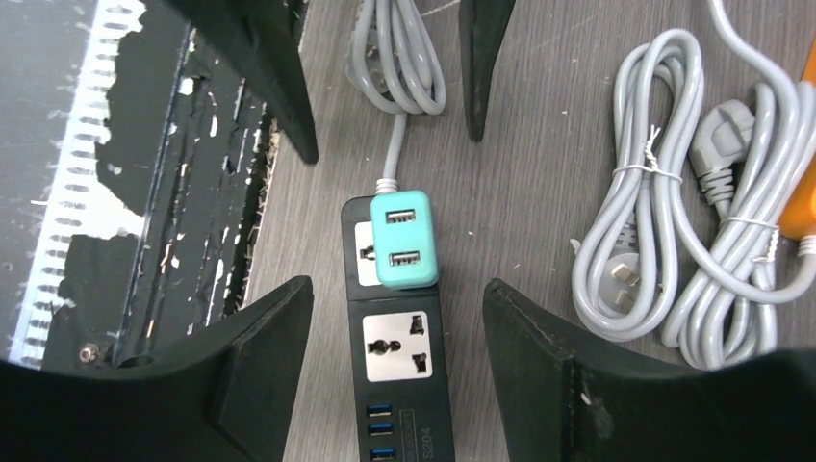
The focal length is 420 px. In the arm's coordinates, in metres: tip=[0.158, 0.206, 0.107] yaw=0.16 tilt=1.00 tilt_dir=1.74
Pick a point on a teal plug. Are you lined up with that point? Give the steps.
Teal plug: at (400, 209)
Spot straight below the gripper: (395, 286)
Offset right in the image ~ 0.002 m
Offset up in the image ~ 0.032 m
Image right, in the arm's axes = (cos(yaw), sin(yaw)) = (cos(0.16), sin(0.16)) = (0.987, 0.159)
Image up, in the arm's axes = (-sin(yaw), cos(yaw)) = (-0.159, 0.987)
Move = offset right * image right + offset up * image up = 0.002 * (0.987, 0.159) + 0.032 * (-0.159, 0.987) = (-0.003, 0.032) m
Target = tip + move = (0.158, 0.206) + (-0.003, 0.032) = (0.155, 0.238) m
Length of the move = sqrt((-0.003)**2 + 0.032**2) = 0.032 m
Lined up (within 0.02 m)? 0.032 >= 0.02, so no
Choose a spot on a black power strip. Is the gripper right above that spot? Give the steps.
Black power strip: at (395, 317)
Spot straight below the gripper: (395, 286)
Offset right in the image ~ -0.001 m
Offset up in the image ~ -0.015 m
Image right, in the arm's axes = (cos(yaw), sin(yaw)) = (cos(0.16), sin(0.16)) = (0.987, 0.159)
Image up, in the arm's axes = (-sin(yaw), cos(yaw)) = (-0.159, 0.987)
Move = offset right * image right + offset up * image up = -0.001 * (0.987, 0.159) + (-0.015) * (-0.159, 0.987) = (0.001, -0.015) m
Target = tip + move = (0.158, 0.206) + (0.001, -0.015) = (0.159, 0.191) m
Length of the move = sqrt(0.001**2 + (-0.015)**2) = 0.015 m
Lined up (within 0.02 m)? 0.015 < 0.02, so yes
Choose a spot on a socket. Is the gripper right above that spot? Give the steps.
Socket: at (403, 363)
Spot straight below the gripper: (395, 286)
Offset right in the image ~ 0.004 m
Offset up in the image ~ -0.039 m
Image right, in the arm's axes = (cos(yaw), sin(yaw)) = (cos(0.16), sin(0.16)) = (0.987, 0.159)
Image up, in the arm's axes = (-sin(yaw), cos(yaw)) = (-0.159, 0.987)
Move = offset right * image right + offset up * image up = 0.004 * (0.987, 0.159) + (-0.039) * (-0.159, 0.987) = (0.010, -0.038) m
Target = tip + move = (0.158, 0.206) + (0.010, -0.038) = (0.168, 0.168) m
Length of the move = sqrt(0.010**2 + (-0.038)**2) = 0.039 m
Lined up (within 0.02 m)? 0.039 >= 0.02, so no
